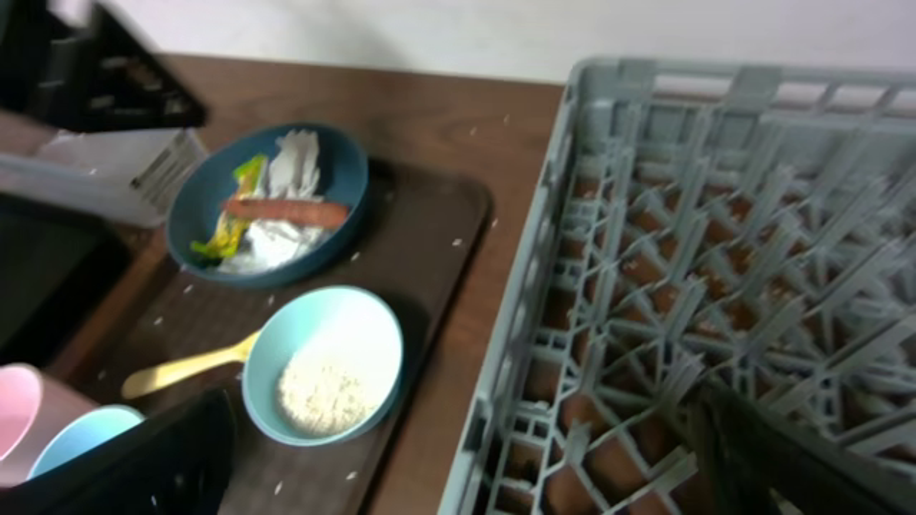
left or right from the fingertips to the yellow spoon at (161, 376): left
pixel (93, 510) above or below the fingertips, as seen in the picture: below
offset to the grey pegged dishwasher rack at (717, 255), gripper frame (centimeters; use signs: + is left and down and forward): [-20.9, 8.2, 26.6]
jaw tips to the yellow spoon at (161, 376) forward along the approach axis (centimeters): 24.6
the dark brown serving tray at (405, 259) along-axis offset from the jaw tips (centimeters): 32.4
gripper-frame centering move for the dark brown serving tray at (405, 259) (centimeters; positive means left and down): [4.7, 11.4]
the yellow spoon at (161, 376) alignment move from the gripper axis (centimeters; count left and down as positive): [25.5, 19.1]
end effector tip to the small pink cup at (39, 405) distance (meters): 0.363
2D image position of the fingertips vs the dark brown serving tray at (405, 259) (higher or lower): lower
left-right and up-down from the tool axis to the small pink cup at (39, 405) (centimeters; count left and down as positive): [28.3, 15.2]
